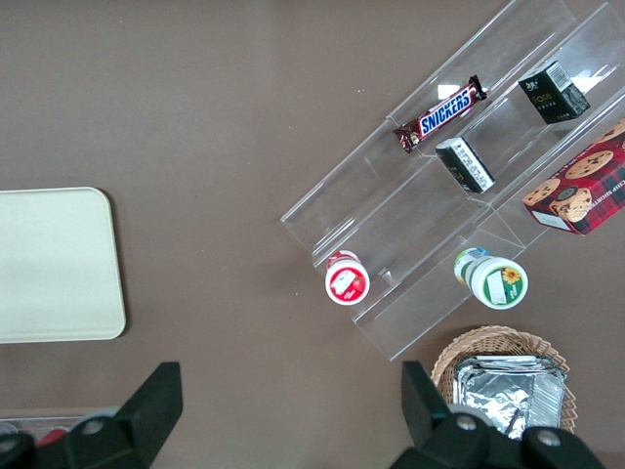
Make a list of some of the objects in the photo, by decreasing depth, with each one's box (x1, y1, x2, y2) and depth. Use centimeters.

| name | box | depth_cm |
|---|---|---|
| wicker basket | [432, 326, 577, 433] | 64.3 |
| clear plastic tray | [282, 1, 625, 359] | 62.8 |
| chocolate candy bar | [394, 75, 486, 153] | 51.7 |
| white red container | [325, 250, 370, 306] | 44.7 |
| chocolate candy bar | [436, 138, 494, 193] | 43.4 |
| white green container | [454, 247, 528, 310] | 37.8 |

